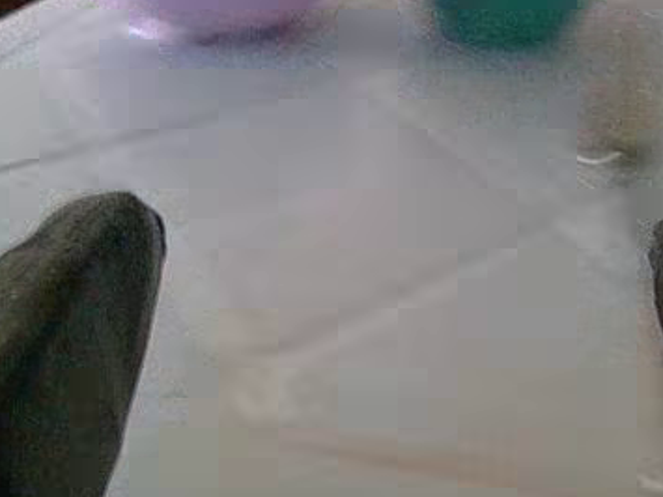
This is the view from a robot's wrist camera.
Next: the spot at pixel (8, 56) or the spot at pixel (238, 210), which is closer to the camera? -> the spot at pixel (238, 210)
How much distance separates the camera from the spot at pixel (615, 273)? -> 190 mm
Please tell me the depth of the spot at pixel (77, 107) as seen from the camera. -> 269 mm
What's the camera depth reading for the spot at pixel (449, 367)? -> 156 mm
